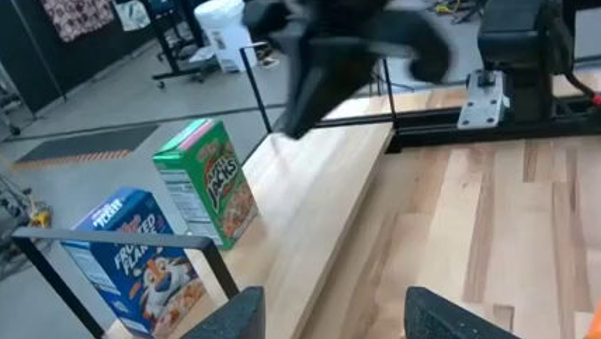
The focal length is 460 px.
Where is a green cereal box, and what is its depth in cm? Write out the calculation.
Location: (198, 165)
Edge pixels: (182, 130), (236, 240)
Span in pixels = sqrt((236 - 182)^2 + (240 - 130)^2) = 123 px
Physical span: about 12.9 cm
Distance from the camera = focal length * physical span / span in pixels = 460 * 12.9 / 123 = 48.2 cm
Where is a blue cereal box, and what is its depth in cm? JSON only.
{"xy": [145, 279], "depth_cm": 38.6}
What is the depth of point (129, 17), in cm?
541.8
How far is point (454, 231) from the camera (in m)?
0.477
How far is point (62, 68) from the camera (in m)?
5.060
